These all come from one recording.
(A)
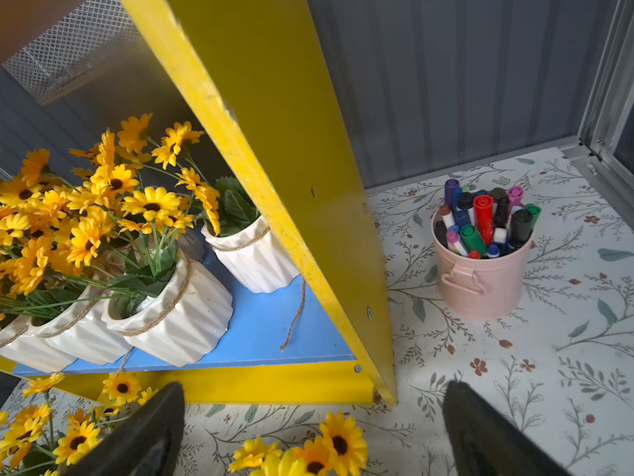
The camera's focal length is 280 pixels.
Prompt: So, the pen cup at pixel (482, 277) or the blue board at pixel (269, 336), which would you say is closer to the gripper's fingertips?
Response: The blue board

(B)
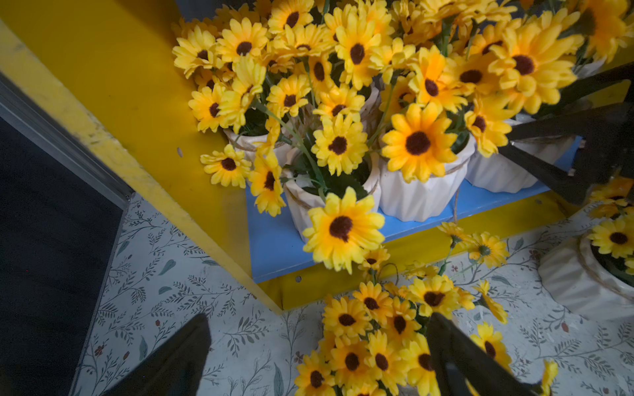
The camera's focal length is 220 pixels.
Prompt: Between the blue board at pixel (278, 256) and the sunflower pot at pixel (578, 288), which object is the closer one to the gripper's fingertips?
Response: The blue board

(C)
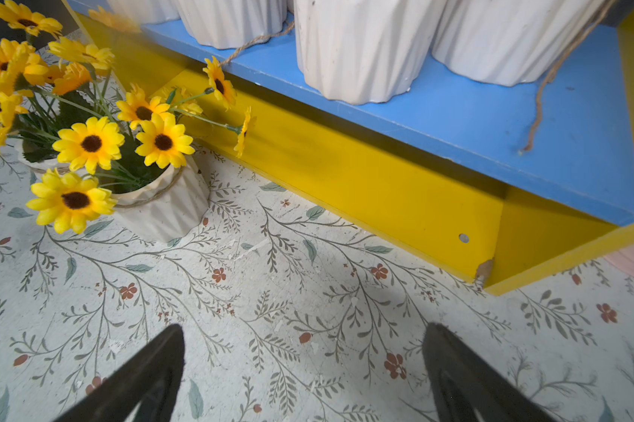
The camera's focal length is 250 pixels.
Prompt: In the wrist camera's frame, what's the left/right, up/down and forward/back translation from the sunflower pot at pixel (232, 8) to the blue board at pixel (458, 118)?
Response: Right 6.2 inches, down 3.3 inches, back 0.8 inches

